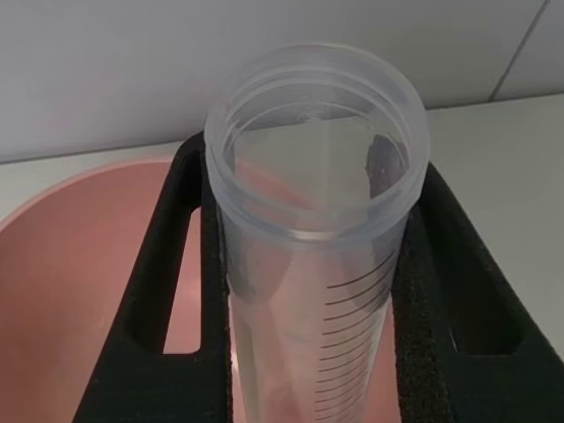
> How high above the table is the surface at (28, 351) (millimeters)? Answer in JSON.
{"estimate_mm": 33}
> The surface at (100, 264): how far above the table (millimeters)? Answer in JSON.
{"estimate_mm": 42}
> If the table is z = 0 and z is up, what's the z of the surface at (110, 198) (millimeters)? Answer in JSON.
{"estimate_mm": 68}
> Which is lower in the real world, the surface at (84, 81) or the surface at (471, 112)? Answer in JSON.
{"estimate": "surface at (471, 112)"}
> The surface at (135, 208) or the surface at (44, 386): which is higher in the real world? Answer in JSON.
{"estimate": "surface at (135, 208)"}
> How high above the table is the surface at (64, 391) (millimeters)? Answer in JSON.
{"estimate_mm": 16}
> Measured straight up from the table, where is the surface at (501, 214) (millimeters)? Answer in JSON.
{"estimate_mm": 0}
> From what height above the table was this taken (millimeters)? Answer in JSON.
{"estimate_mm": 273}
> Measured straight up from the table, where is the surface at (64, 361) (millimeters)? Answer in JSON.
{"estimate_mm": 20}
